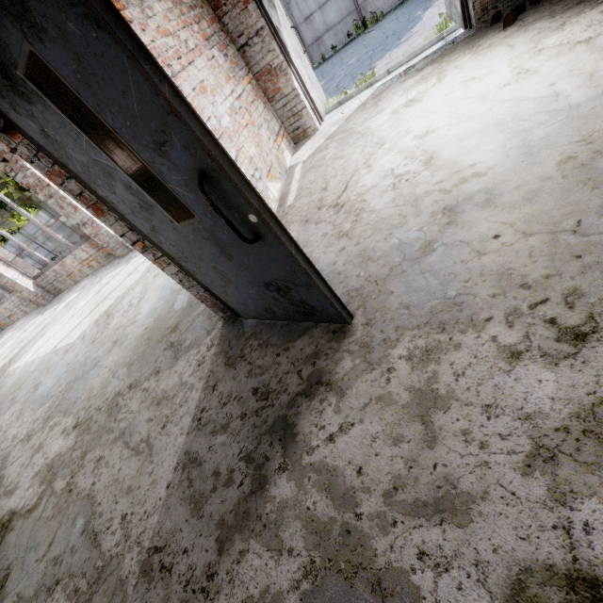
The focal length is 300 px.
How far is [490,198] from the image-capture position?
208 centimetres

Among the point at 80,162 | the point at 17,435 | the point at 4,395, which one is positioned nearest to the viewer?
the point at 80,162

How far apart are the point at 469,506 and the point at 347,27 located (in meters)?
20.1

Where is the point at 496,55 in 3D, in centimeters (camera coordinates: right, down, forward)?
(212, -268, 329)

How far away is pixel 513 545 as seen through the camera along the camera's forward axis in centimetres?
105

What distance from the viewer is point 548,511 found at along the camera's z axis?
1.05 m

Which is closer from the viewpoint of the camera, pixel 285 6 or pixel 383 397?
pixel 383 397

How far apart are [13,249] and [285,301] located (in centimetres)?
4017

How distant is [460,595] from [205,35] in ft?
17.7

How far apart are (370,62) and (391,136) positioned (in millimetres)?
9668

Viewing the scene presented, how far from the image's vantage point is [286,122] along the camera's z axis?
507 cm

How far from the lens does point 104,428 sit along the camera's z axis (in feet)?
10.0

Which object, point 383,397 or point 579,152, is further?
point 579,152

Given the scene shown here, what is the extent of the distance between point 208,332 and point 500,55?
14.0 feet

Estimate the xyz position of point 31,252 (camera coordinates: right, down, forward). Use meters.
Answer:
(-7.49, -1.37, 8.37)

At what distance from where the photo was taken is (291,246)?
1.64m

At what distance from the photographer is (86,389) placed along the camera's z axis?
389cm

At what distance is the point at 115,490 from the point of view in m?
2.38

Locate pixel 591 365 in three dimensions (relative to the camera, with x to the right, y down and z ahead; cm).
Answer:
(119, 26, 123)

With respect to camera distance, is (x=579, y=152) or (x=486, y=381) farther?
(x=579, y=152)

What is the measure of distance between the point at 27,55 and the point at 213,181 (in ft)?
2.80

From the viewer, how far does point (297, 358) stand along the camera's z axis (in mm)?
2166

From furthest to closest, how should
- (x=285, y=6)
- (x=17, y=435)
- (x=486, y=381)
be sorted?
(x=285, y=6), (x=17, y=435), (x=486, y=381)
